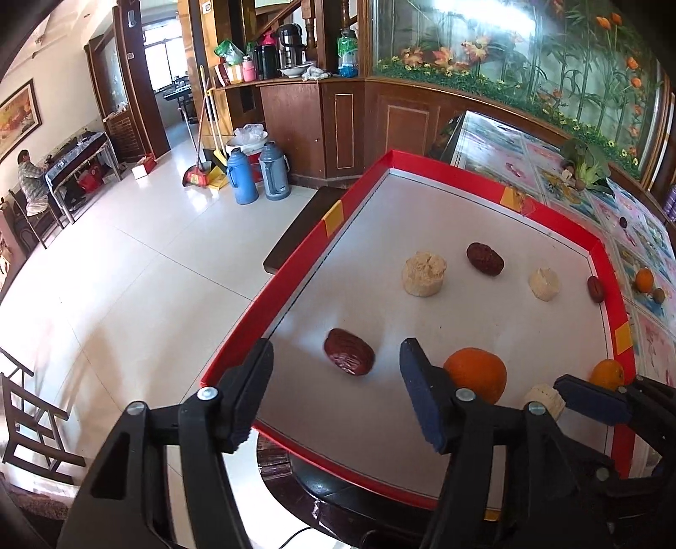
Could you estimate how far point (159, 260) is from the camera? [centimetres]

122.6 cm

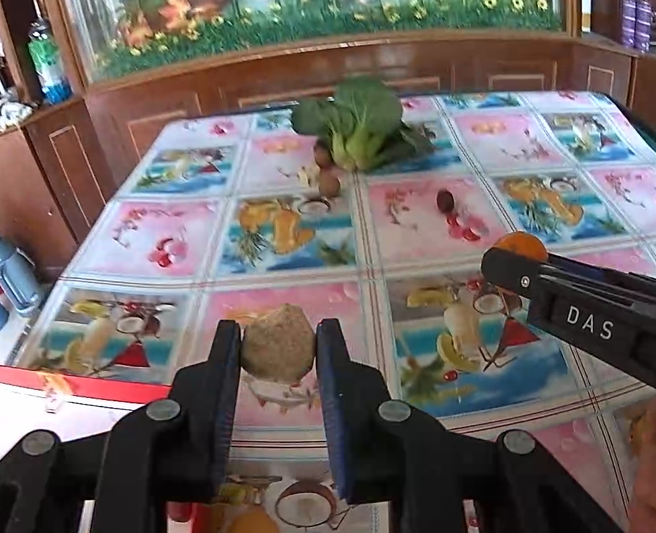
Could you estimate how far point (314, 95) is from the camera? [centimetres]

118.6 cm

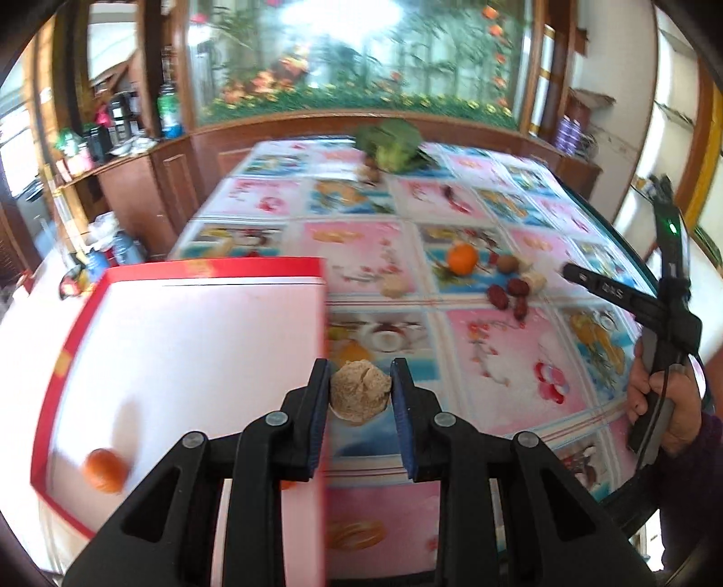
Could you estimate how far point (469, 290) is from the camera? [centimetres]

26.2 cm

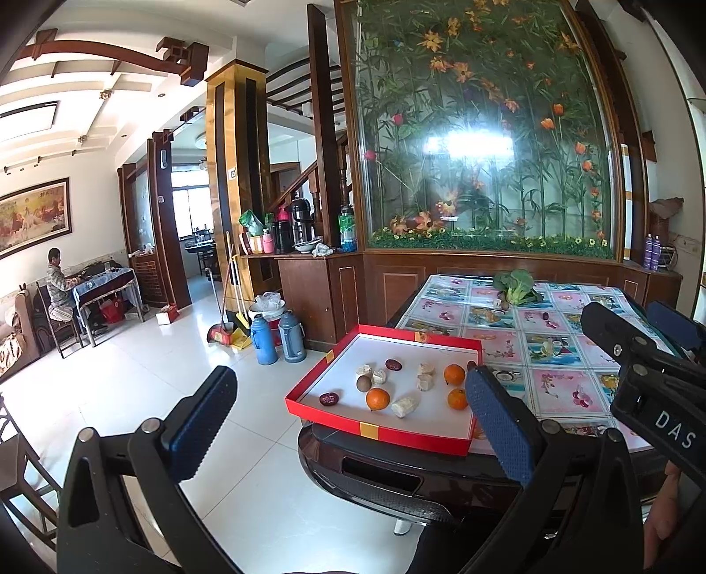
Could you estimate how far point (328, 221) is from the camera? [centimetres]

174.2 cm

